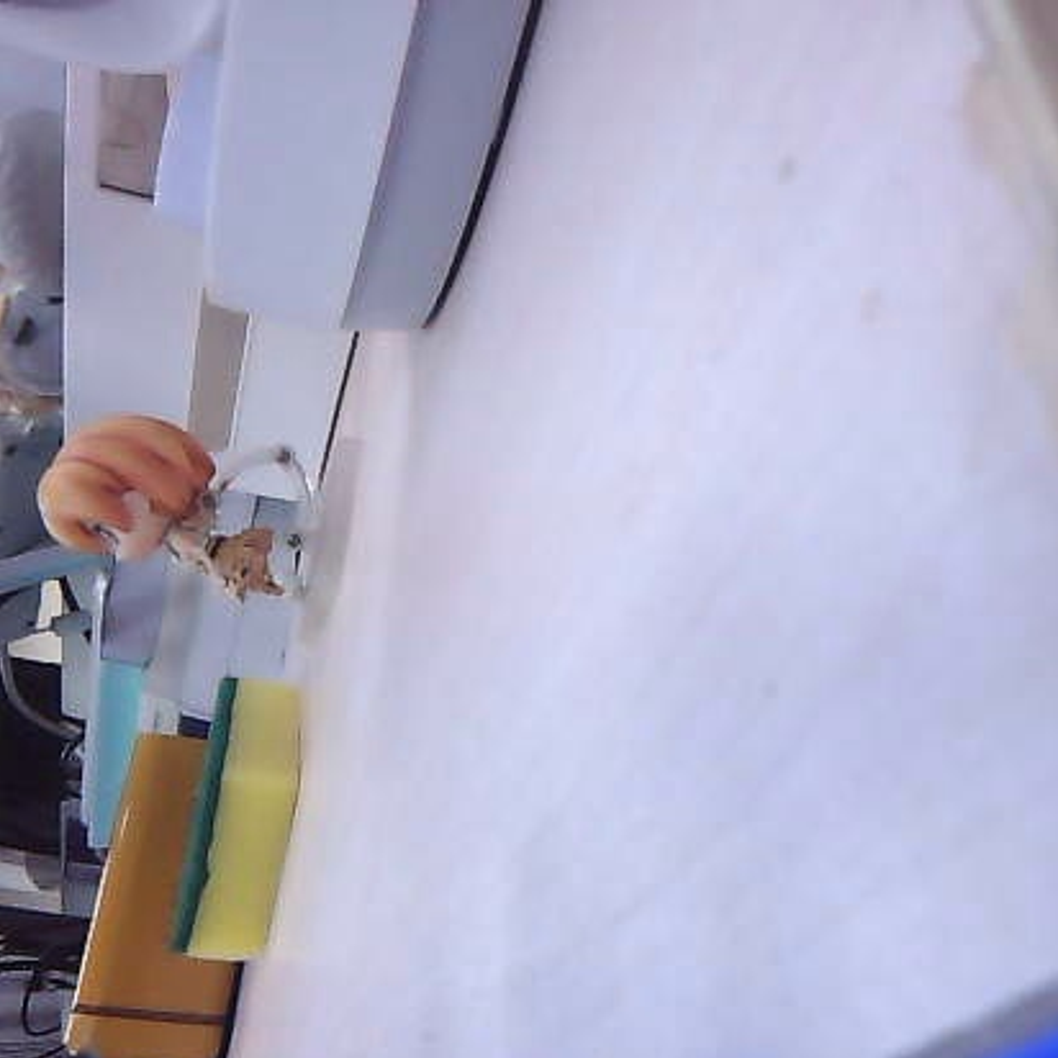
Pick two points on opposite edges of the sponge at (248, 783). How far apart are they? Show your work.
Actual size: about 11.3 cm
Edges: (214, 955), (269, 681)
Apparent size = sqrt((269 - 214)^2 + (955 - 681)^2) = 279 px
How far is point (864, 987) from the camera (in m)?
0.059
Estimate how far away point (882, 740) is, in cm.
6.1
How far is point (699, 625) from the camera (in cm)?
8.7
